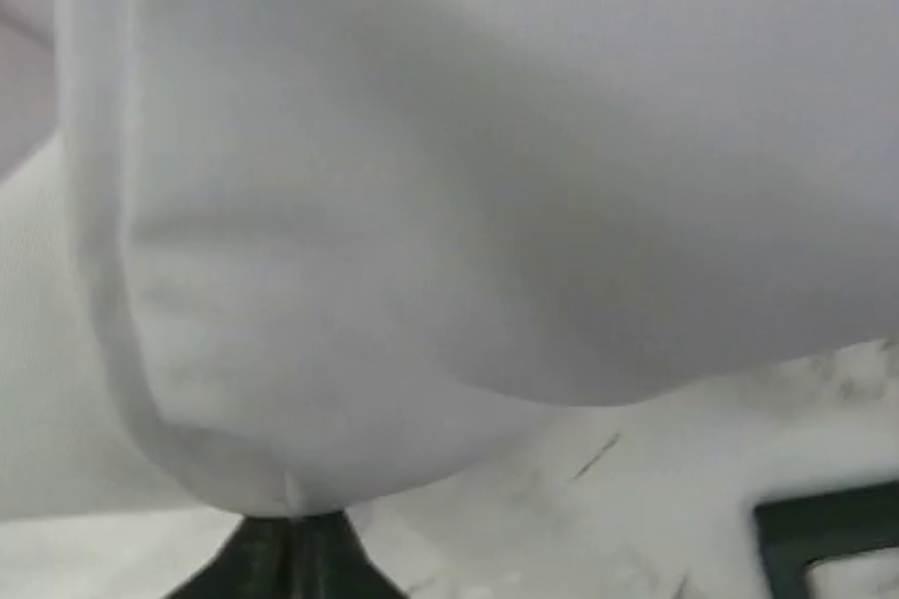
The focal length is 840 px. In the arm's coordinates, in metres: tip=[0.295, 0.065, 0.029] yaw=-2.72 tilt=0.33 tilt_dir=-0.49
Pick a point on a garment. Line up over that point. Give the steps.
Garment: pixel (392, 202)
Spot straight below the gripper: (317, 455)
Error right in the picture ≈ 0.014 m
Error up in the picture ≈ 0.053 m
Picture right, in the arm's axes = (cos(yaw), sin(yaw)) = (cos(-2.72), sin(-2.72)) = (-0.912, -0.409)
Picture up, in the arm's axes = (-sin(yaw), cos(yaw)) = (0.409, -0.912)
Move = error right × picture right + error up × picture up = 0.014 × (-0.912, -0.409) + 0.053 × (0.409, -0.912) = (0.009, -0.054) m
New position = tip + move = (0.295, 0.065) + (0.009, -0.054) = (0.304, 0.011) m
Distance to move = √(0.009² + (-0.054)²) = 0.055 m
Lined up before moving (within 0.02 m)? 0.055 ≥ 0.02, so no
